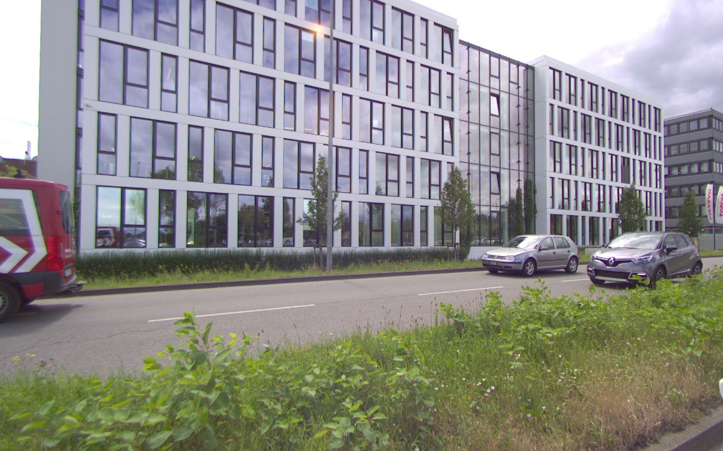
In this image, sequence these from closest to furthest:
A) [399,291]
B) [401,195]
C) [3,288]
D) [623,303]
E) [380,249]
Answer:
[623,303] → [3,288] → [399,291] → [380,249] → [401,195]

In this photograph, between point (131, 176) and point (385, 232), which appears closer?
point (131, 176)

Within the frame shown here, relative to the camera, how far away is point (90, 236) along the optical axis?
6.87 meters

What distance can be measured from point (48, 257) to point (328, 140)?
870 cm

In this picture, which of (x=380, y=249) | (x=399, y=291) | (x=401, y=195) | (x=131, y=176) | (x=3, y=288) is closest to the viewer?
(x=3, y=288)

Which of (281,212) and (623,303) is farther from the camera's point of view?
(281,212)

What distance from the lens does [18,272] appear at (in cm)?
633

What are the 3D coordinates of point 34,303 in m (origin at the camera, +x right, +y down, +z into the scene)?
(-5.40, 1.25, 6.41)

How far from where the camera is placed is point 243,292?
9011 millimetres

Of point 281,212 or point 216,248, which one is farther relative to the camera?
point 281,212

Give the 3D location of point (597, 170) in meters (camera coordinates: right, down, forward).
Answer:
(26.12, -5.81, 42.36)

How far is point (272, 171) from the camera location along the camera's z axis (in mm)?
23492

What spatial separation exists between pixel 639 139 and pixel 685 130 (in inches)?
944

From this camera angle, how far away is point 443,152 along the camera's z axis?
30652mm

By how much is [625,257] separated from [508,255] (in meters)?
3.63

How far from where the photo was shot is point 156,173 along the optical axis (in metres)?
20.4

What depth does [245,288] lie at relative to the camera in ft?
31.5

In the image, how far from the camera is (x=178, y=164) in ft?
68.3

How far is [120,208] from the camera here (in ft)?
64.2

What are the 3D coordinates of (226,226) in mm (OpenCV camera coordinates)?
(-7684, 75, 22076)

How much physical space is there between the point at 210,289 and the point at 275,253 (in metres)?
13.0

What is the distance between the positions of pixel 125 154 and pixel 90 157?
1.46 m

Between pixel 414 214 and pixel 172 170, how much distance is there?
1654 centimetres
